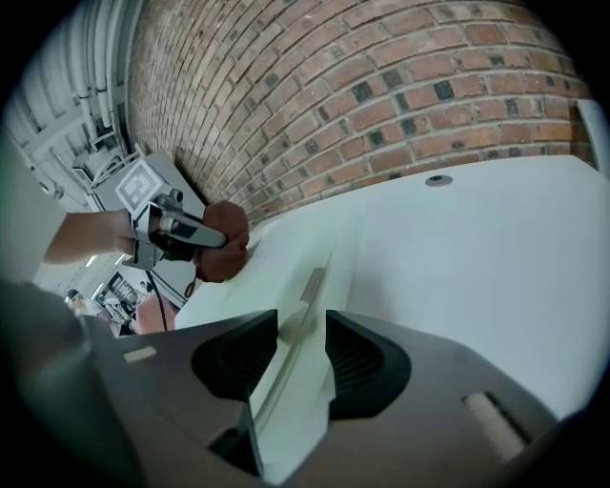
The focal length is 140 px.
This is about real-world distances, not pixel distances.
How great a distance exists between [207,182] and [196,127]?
0.338m

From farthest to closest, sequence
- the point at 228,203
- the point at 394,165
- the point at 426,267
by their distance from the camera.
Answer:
the point at 394,165
the point at 228,203
the point at 426,267

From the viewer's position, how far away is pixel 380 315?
0.132m

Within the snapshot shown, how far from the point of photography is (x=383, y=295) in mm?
146

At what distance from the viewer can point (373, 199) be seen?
12.13 inches

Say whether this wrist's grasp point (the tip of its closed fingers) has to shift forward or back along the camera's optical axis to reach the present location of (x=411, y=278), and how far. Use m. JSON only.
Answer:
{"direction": "forward", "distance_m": 0.032}

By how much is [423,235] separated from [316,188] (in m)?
0.379

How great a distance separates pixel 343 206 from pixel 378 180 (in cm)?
13.5

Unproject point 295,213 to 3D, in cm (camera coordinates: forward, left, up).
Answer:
(53.3, 3.1, 10.1)

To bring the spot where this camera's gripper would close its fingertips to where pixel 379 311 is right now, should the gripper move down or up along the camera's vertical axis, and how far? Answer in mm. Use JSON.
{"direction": "down", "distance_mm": 23}

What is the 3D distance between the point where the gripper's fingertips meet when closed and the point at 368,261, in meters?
0.135

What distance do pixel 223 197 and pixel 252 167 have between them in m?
0.370

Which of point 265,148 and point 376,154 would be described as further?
point 265,148

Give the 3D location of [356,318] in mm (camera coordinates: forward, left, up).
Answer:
(81, -33, -49)

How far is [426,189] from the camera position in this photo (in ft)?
0.743

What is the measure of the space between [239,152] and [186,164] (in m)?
0.573

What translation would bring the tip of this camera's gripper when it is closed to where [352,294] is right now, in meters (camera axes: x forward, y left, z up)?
(0.065, -0.068, -0.016)

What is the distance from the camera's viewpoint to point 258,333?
0.251 feet

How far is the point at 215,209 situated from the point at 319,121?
0.347 m

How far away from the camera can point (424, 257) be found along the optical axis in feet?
0.474

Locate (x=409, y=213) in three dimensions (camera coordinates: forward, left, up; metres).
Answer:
(0.212, -0.181, 0.048)

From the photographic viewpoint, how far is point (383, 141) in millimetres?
290

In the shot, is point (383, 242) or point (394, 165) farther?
point (394, 165)

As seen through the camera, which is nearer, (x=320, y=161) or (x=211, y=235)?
(x=211, y=235)

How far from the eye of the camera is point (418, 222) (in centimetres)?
18.6

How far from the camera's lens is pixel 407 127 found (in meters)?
0.239

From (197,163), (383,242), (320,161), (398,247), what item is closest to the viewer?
(398,247)
